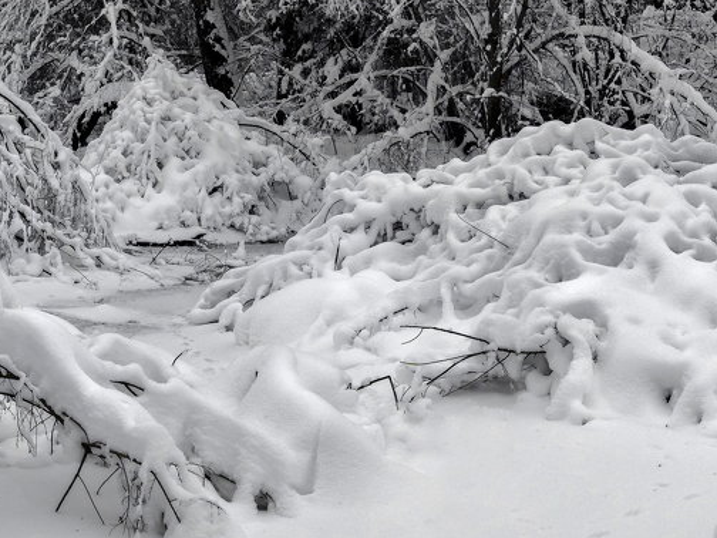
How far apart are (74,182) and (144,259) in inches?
82.9

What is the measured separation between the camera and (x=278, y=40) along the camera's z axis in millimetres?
14433

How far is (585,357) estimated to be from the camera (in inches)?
217

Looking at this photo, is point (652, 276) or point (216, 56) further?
point (216, 56)

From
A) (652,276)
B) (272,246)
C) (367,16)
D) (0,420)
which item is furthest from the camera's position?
(367,16)

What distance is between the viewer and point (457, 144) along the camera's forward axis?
1261 centimetres

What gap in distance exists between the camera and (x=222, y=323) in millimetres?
7252

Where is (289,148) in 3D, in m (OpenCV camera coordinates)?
(-0.65, -1.13, 12.65)

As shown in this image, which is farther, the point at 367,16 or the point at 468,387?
the point at 367,16

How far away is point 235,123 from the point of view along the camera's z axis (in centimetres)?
1222

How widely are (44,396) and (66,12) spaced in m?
10.7

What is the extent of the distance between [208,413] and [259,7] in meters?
10.1

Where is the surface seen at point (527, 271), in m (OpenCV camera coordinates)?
(0.79, 0.01, 6.34)

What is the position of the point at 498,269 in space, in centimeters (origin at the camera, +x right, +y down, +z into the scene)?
(70, 0, 674)

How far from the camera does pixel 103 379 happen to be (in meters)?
4.15

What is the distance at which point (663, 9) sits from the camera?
13.5 metres

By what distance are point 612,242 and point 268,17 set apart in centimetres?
762

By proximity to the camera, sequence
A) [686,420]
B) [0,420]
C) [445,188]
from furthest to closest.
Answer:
[445,188]
[686,420]
[0,420]

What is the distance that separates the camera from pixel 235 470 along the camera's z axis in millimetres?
4210

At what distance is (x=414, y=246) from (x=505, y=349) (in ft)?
6.22

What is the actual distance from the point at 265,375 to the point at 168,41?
10355 millimetres

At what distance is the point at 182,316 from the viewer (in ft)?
25.4
